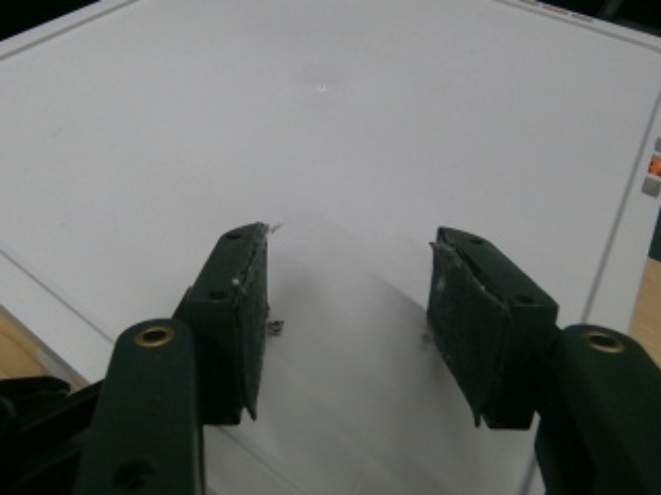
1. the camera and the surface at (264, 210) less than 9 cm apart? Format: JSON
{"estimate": false}
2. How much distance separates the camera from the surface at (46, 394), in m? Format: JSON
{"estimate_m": 0.196}
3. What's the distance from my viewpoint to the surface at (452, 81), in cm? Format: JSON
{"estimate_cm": 18.7}
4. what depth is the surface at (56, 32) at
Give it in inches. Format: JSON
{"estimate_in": 7.6}
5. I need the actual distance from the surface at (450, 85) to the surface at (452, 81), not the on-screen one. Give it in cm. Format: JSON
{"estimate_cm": 0.3}
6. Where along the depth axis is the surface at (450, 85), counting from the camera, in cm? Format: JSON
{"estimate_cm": 18.6}
